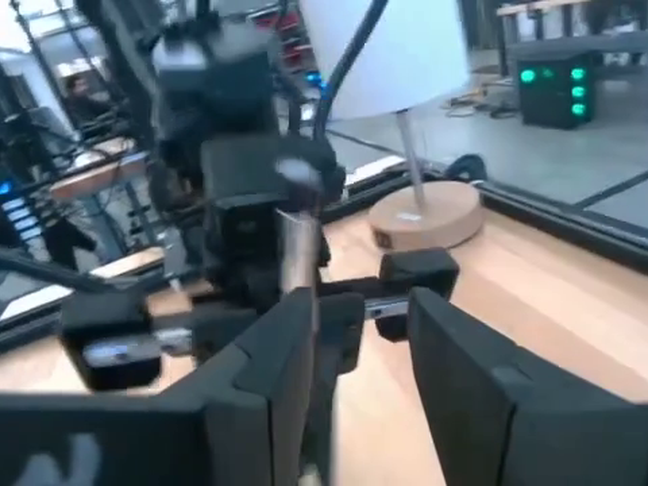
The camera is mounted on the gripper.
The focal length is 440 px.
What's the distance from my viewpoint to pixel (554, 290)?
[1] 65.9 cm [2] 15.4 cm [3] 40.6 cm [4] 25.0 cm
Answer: 3
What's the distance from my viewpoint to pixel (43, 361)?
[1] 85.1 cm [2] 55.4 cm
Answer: 2
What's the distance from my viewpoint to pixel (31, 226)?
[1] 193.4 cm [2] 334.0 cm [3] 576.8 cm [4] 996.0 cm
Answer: 1
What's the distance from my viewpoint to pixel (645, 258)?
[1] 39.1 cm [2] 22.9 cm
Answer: 1
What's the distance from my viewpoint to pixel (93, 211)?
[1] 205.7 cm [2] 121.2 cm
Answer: 1
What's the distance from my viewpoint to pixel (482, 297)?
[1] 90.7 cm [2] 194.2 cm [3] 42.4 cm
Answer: 3
